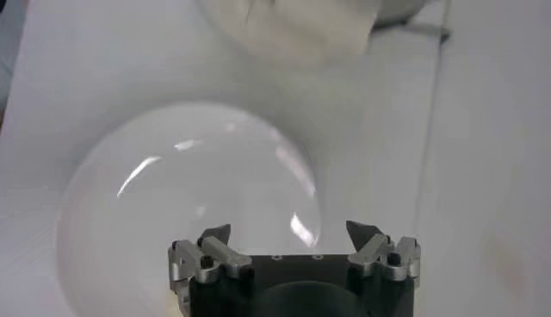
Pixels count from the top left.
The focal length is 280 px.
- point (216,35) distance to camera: 37 centimeters
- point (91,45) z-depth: 32 centimeters
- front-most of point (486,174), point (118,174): point (118,174)
